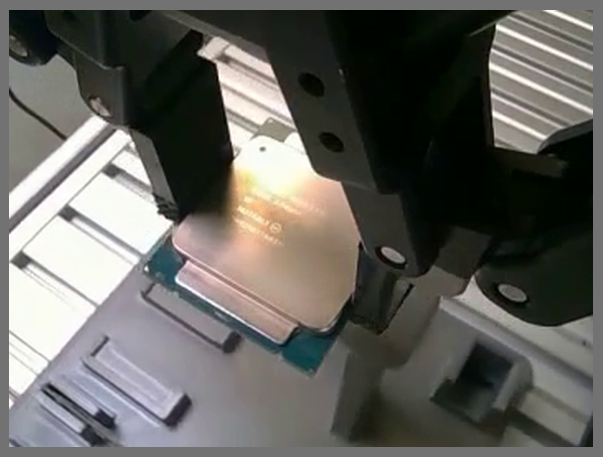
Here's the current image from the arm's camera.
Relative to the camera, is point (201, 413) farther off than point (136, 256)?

Nope

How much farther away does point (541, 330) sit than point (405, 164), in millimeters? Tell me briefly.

By about 275 mm.

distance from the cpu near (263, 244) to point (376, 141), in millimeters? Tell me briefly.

approx 60 mm

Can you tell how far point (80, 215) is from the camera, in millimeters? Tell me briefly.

Looks like 406 mm.

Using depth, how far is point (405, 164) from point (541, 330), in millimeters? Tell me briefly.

About 307 mm.

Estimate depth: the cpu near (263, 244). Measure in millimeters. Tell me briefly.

Close to 138 mm.

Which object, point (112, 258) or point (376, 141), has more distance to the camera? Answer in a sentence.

It would be point (112, 258).

